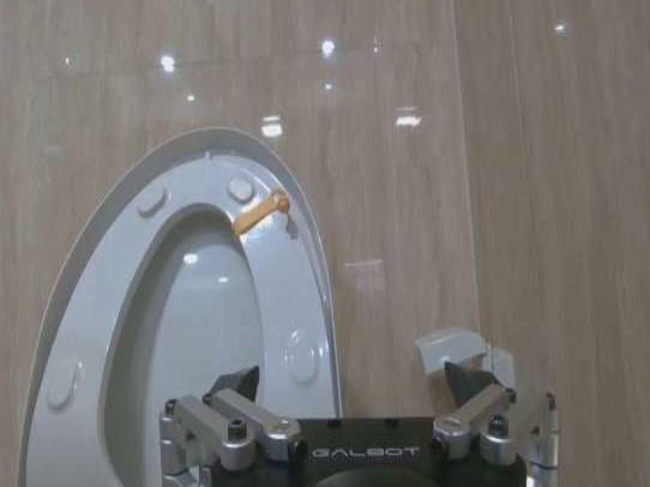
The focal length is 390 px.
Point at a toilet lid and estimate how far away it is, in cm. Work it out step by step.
Position in the image: (169, 302)
Edge pixels: (41, 335), (331, 332)
Apparent size = sqrt((331 - 41)^2 + (335 - 332)^2) = 290 px
True size: about 37.6 cm
Distance from the camera = focal length * true size / apparent size = 390 * 37.6 / 290 = 50.6 cm
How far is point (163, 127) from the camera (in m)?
0.845
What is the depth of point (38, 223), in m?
0.816
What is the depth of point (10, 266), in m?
0.803
